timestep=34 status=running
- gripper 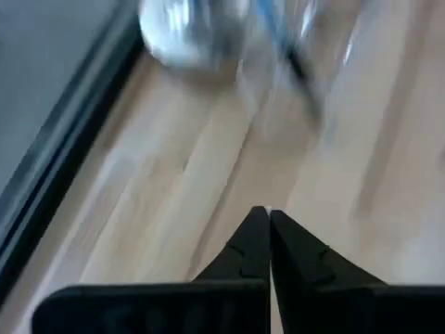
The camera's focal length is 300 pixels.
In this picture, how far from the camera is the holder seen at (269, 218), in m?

0.094 meters.

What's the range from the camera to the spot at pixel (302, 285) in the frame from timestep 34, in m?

0.063 meters.

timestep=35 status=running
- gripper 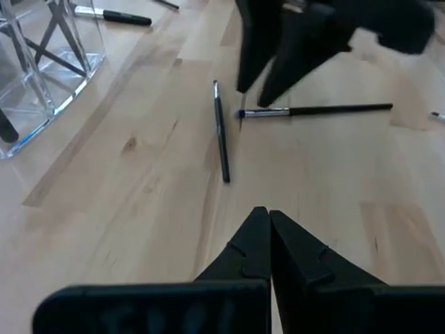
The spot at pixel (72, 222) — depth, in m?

0.188 meters.

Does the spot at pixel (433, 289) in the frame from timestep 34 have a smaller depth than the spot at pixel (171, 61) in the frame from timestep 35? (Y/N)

Y.

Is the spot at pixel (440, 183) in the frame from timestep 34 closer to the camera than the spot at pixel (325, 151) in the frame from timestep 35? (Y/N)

Y.

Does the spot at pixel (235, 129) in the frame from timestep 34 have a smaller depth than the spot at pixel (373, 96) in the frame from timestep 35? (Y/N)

Y.

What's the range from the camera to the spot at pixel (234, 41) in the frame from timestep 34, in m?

0.234 meters.

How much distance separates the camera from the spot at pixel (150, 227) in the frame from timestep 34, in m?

0.238 meters.

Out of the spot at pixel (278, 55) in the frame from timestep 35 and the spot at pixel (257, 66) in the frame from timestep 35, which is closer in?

The spot at pixel (278, 55) in the frame from timestep 35.

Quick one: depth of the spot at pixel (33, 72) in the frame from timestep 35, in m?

0.245 meters.

